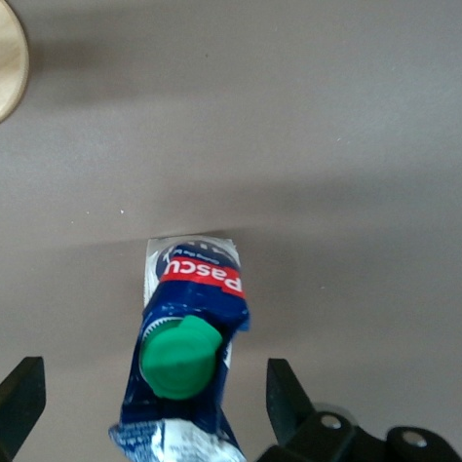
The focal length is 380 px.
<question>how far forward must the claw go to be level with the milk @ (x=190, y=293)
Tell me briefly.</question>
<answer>About 6 mm, forward only.</answer>
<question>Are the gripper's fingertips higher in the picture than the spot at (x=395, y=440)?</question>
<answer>Yes.</answer>
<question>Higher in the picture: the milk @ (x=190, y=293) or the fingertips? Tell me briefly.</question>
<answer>The milk @ (x=190, y=293) is higher in the picture.</answer>
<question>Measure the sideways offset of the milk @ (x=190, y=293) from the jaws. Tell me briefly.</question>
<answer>About 15 mm right.</answer>
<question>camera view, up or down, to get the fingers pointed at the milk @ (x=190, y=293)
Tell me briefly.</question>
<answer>That's a move up.</answer>
